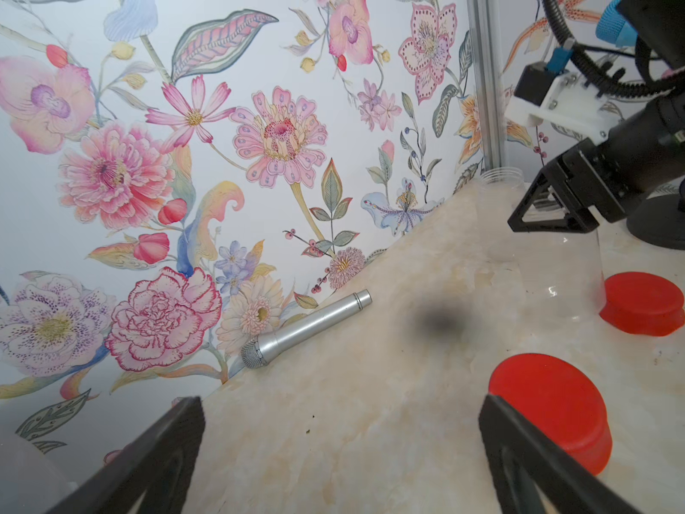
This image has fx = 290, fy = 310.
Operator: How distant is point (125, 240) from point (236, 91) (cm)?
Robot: 23.8 cm
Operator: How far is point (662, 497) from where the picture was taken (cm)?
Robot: 22.9 cm
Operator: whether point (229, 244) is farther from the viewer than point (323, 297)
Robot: No
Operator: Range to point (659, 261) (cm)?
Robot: 37.6 cm
